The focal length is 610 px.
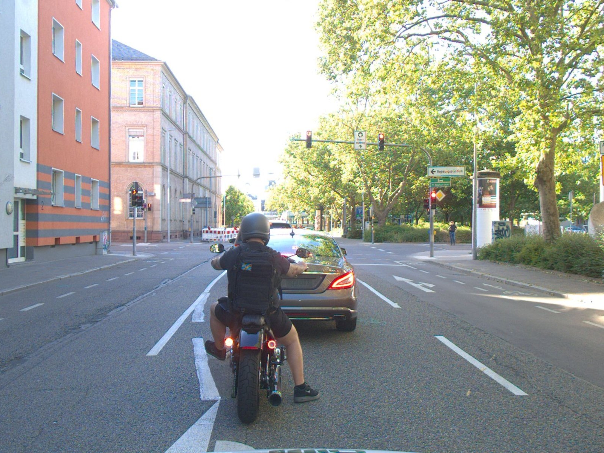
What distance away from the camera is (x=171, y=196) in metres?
53.4

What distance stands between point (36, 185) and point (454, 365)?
18568 millimetres

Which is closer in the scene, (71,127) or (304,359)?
(304,359)

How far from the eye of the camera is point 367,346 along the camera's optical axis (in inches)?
307

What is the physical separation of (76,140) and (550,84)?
18.5 m

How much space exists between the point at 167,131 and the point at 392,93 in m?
28.3

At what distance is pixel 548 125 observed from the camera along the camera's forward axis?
2111 cm

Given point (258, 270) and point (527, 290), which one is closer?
point (258, 270)

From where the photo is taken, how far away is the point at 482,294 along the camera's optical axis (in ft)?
47.4

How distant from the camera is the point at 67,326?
944cm

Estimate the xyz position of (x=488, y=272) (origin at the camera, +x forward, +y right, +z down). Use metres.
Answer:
(20.30, 6.15, 1.45)

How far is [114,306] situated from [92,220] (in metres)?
17.4

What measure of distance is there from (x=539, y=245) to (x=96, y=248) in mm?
19862

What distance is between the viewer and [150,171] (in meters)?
47.8

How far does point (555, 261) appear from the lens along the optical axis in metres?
19.7

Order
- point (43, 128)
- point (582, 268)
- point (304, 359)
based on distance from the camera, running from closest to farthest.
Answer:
point (304, 359) < point (582, 268) < point (43, 128)

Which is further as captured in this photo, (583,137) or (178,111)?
(178,111)

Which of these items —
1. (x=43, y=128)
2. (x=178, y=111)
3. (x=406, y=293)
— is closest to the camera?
(x=406, y=293)

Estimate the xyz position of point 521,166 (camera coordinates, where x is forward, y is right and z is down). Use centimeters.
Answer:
(2205, 785, -206)

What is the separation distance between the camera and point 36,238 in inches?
852

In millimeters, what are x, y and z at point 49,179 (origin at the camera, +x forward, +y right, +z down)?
(22592, -9457, -1673)

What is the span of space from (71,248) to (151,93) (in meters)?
24.8

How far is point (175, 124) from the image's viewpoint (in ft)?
179
